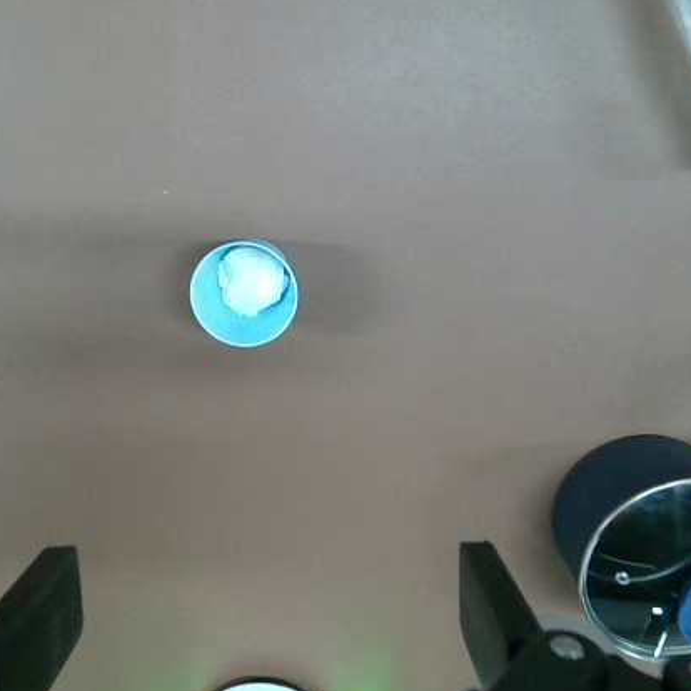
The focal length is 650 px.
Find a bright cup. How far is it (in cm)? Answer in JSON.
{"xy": [237, 331], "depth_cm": 51.6}
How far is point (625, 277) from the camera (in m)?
0.535
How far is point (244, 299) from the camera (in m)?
0.534
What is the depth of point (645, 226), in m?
0.523
